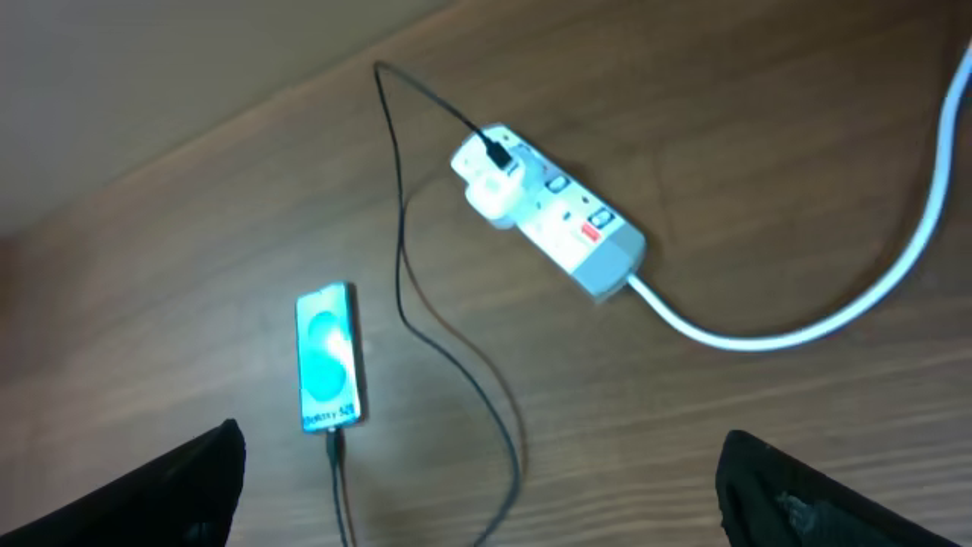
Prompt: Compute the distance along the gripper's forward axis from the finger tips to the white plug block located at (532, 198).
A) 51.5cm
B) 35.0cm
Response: B

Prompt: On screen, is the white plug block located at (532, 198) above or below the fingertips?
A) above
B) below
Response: A

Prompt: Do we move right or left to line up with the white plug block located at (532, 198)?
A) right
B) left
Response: A

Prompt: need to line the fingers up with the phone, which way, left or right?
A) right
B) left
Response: B

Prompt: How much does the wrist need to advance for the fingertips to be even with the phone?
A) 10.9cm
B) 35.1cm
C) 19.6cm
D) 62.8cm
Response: B

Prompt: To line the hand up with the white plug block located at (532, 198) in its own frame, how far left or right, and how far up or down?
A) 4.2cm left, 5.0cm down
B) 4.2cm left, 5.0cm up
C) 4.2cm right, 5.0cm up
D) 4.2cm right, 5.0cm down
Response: D

